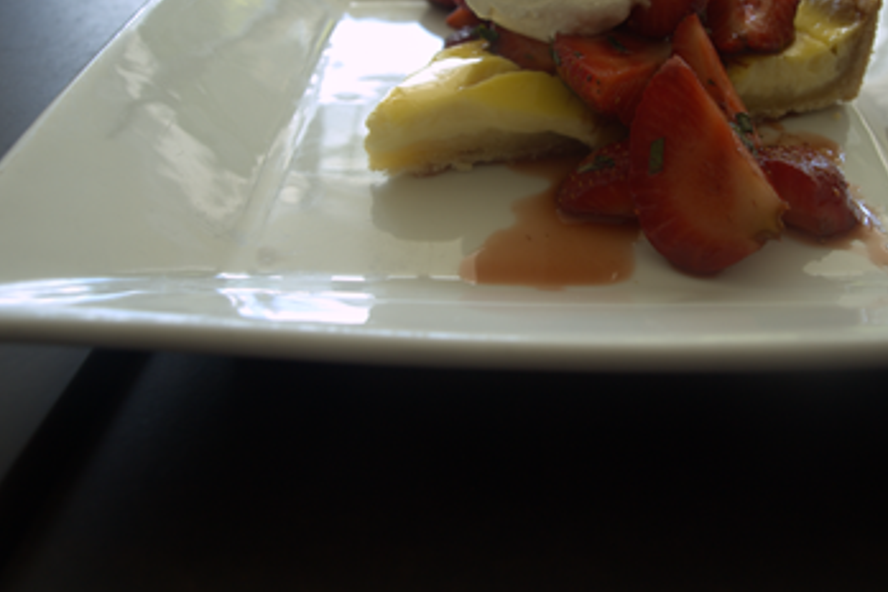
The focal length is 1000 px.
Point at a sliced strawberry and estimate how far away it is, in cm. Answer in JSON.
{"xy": [695, 177], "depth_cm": 17.9}
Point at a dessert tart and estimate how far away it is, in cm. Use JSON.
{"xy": [560, 123], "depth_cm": 21.6}
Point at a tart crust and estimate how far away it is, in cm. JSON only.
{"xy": [817, 34], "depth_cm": 23.2}
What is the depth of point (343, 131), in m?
0.219
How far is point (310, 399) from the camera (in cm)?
14.8
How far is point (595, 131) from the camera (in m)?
0.217
